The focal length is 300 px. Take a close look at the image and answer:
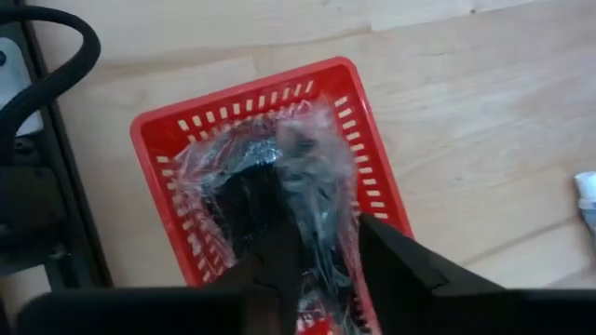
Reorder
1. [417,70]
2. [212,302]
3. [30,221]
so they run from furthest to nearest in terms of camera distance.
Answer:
[417,70] > [30,221] > [212,302]

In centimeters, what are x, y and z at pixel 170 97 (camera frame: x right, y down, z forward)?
(-8.3, -4.7, 19.1)

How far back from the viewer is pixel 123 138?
186 millimetres

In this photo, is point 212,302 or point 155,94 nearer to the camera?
point 212,302

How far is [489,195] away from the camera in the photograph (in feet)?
0.78

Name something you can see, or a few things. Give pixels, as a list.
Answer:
- clear-wrapped dark packet (278,186)

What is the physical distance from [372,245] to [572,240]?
268 mm

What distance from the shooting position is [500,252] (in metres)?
0.24

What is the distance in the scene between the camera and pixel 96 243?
6.85 inches

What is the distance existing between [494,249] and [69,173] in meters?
0.29

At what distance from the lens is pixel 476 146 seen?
9.20 inches

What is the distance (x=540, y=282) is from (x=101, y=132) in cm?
34.8

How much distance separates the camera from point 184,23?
0.19m

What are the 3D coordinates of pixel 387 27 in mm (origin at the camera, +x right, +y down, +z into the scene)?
(63, -104, 218)

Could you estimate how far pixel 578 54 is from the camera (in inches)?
9.86

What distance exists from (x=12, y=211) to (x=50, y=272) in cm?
6.4

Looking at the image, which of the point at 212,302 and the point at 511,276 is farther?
the point at 511,276

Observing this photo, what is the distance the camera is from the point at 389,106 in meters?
0.22
